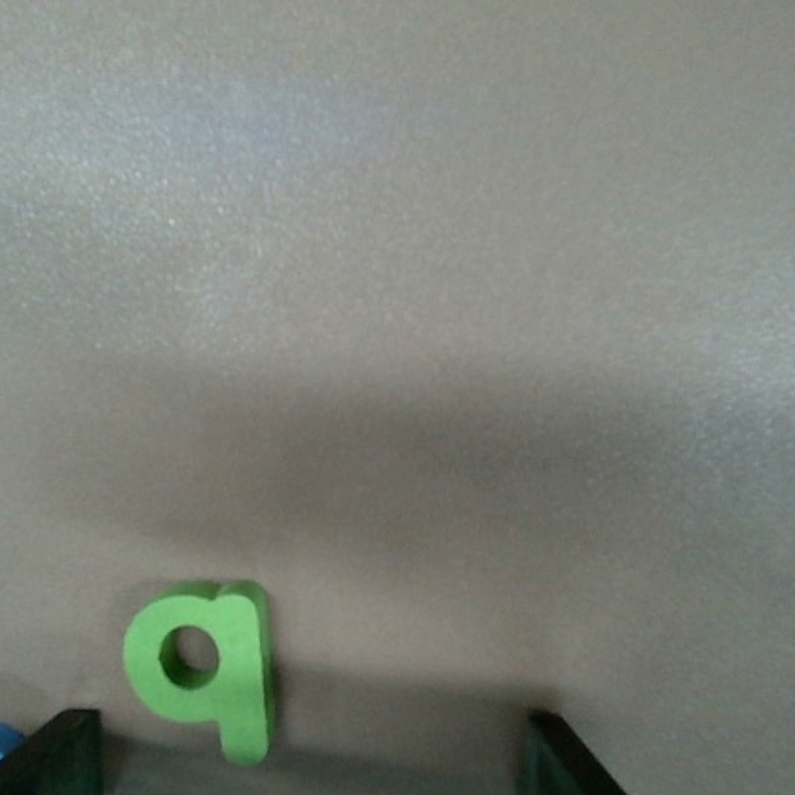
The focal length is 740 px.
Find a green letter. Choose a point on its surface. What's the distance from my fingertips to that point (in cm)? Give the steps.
Where the fingertips would meet: at (312, 741), depth ≈ 16.4 cm
Green letter: at (232, 693), depth ≈ 12.4 cm
Forward = object depth - fingertip depth = 12.4 - 16.4 = -4.0 cm
Right of the fingertips ≈ -1.1 cm
Down from the fingertips ≈ -2.3 cm
Straight-line distance = √(forward² + right² + down²) = √((-4.0)² + (-1.1)² + (-2.3)²) = 4.7 cm
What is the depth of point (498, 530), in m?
0.129
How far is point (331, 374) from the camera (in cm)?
12.4
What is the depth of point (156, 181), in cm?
11.8
